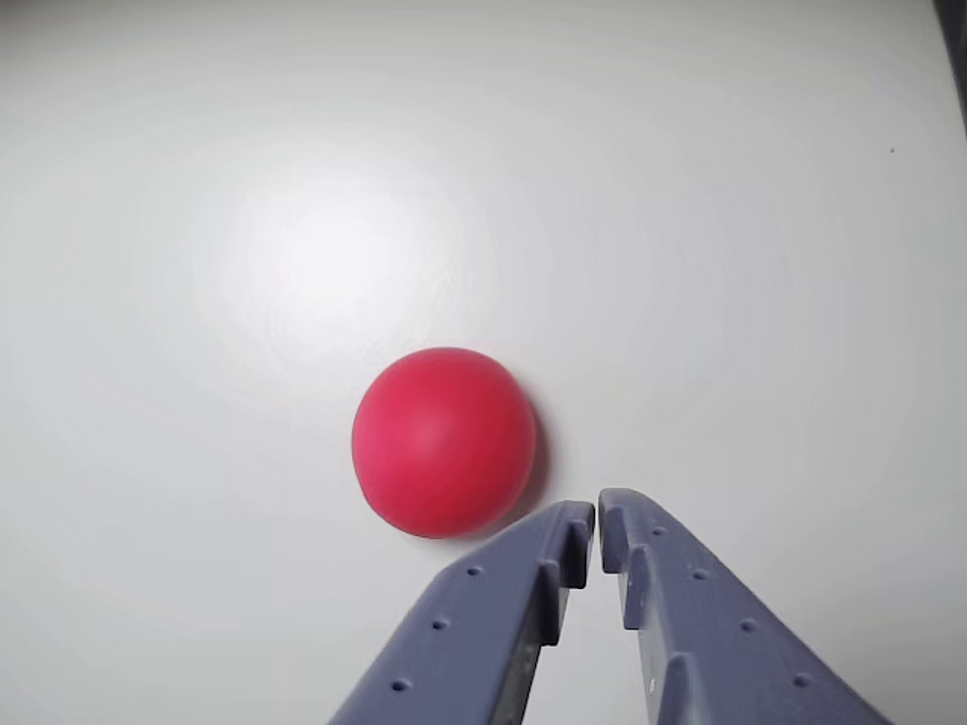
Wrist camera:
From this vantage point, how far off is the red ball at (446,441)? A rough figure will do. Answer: Depth: 234 millimetres.
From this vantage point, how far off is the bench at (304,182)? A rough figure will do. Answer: Depth: 304 millimetres.
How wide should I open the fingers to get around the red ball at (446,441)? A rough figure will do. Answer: About 57 millimetres, judging by the image.
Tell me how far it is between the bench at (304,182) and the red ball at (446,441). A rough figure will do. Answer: Looks like 133 millimetres.
